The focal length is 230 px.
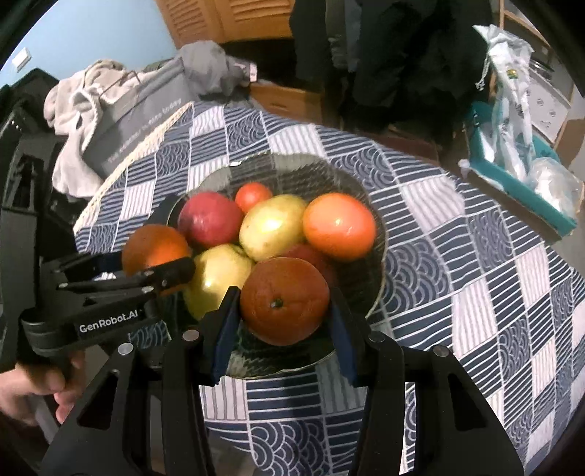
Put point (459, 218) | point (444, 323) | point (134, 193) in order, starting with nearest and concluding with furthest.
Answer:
1. point (444, 323)
2. point (459, 218)
3. point (134, 193)

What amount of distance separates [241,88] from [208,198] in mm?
751

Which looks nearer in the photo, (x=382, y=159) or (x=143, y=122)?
(x=382, y=159)

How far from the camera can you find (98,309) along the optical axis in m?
0.075

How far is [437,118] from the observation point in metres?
0.443

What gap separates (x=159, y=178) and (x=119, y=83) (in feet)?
1.204

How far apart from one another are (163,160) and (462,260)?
1.581 ft

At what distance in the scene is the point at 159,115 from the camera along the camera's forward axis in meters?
0.425

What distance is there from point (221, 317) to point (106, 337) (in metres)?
0.064

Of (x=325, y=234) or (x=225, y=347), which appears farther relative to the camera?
(x=325, y=234)

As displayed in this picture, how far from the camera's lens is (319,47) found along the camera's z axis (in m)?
0.400

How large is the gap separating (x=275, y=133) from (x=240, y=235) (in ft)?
0.635

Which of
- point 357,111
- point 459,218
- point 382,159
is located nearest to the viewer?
point 459,218

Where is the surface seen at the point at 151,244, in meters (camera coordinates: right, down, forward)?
(-0.102, 0.006, 0.155)

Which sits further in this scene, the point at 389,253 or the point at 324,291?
the point at 389,253

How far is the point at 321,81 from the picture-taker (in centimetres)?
47.9

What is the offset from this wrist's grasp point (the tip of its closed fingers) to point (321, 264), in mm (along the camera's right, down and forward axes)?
(29, -15, 46)

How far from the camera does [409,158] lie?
0.835ft

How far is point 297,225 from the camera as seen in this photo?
0.207 m

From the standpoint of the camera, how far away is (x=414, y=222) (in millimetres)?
221

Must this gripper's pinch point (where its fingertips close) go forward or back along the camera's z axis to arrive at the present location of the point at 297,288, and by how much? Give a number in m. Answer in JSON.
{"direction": "back", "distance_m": 0.032}

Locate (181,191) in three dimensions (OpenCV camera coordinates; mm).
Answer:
(-164, -73, 334)

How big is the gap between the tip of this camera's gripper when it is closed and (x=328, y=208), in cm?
8.7

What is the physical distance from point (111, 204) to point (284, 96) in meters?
0.675

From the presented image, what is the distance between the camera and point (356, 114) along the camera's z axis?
646 mm

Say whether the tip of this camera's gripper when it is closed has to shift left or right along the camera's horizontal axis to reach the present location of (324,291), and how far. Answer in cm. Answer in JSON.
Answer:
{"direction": "right", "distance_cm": 1.8}

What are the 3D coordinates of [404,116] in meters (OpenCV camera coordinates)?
(0.390, -0.386, 0.571)
